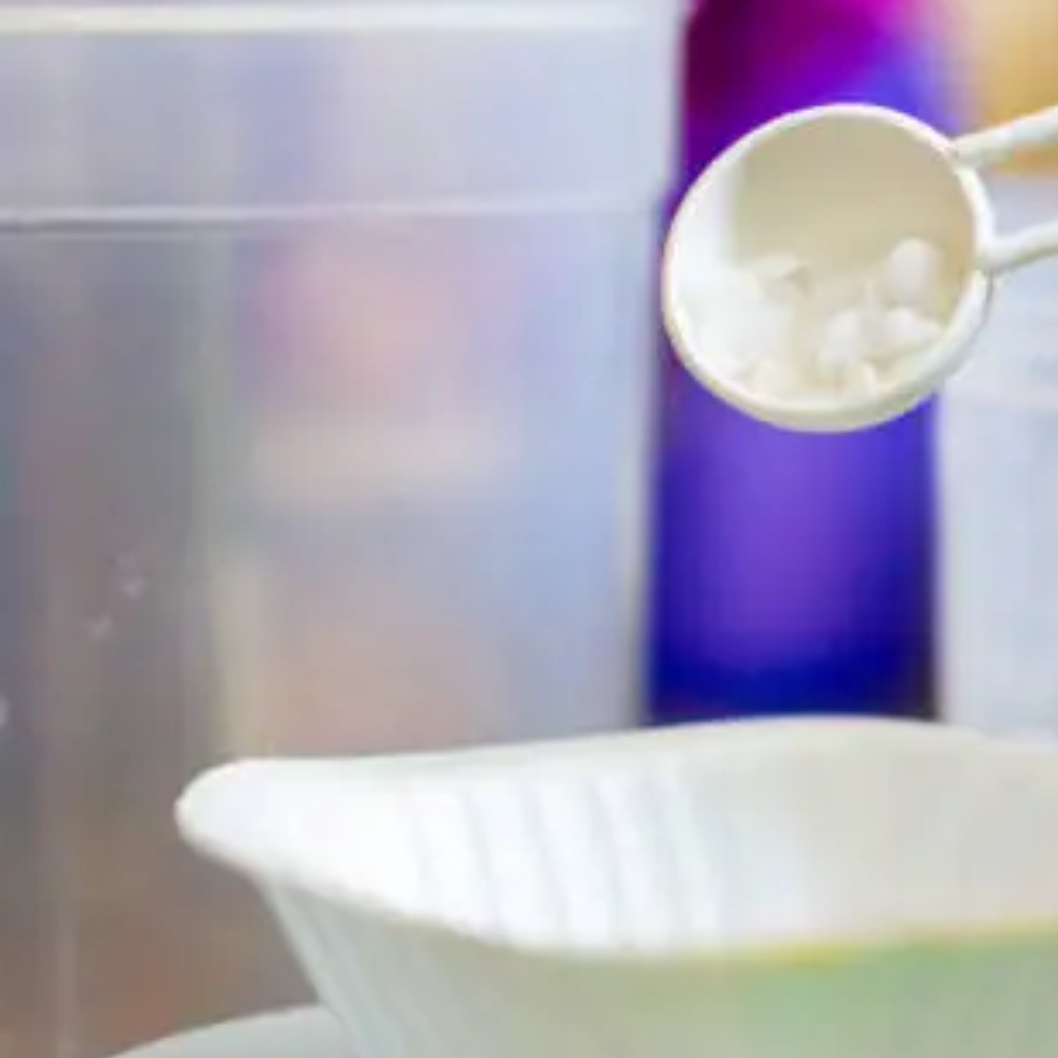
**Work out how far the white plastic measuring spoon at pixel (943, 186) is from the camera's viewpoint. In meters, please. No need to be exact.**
0.42 meters

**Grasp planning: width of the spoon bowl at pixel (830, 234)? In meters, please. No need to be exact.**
0.03 meters

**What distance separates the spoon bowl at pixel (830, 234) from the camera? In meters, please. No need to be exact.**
0.42 meters

